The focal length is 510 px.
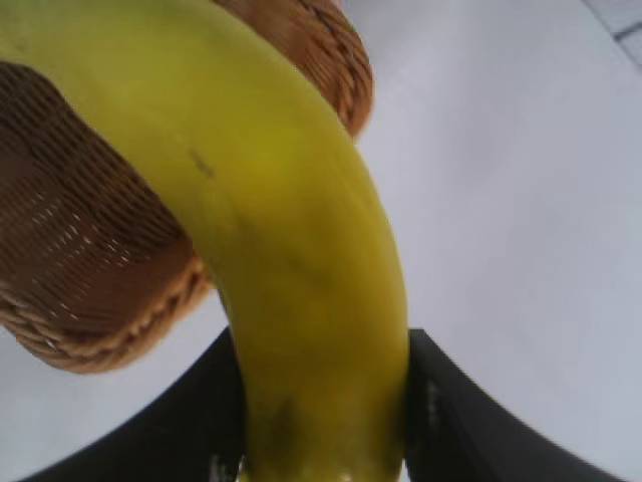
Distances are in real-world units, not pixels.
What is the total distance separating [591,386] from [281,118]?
35.4 cm

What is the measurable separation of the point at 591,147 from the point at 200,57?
329 mm

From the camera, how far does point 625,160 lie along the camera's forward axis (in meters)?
0.349

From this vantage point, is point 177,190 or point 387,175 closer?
point 177,190

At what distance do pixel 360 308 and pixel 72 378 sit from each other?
0.912 ft

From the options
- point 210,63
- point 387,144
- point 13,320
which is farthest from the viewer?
point 387,144

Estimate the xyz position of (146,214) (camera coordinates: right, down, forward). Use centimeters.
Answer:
(-9.9, -0.9, 28.9)

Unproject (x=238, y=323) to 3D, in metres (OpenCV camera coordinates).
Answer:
(-0.016, 0.017, 0.094)

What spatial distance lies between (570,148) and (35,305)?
1.065 ft

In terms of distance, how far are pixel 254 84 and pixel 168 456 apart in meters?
0.057

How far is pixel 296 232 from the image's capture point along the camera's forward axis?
8.7cm

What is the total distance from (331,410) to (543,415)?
308 millimetres

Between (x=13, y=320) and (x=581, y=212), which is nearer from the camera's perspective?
(x=13, y=320)

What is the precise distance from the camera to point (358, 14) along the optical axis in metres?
0.320

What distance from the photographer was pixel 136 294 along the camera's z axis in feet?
0.815

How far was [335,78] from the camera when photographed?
0.238 m

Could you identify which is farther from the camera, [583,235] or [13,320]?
[583,235]

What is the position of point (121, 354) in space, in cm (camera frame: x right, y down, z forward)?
(-9.2, 5.7, 23.4)

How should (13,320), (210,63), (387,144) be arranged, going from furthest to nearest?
1. (387,144)
2. (13,320)
3. (210,63)

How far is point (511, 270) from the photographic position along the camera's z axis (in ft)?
1.126

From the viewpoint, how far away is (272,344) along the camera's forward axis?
0.307ft

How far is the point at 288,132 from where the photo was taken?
0.084 m

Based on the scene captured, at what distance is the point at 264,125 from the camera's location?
0.275 ft
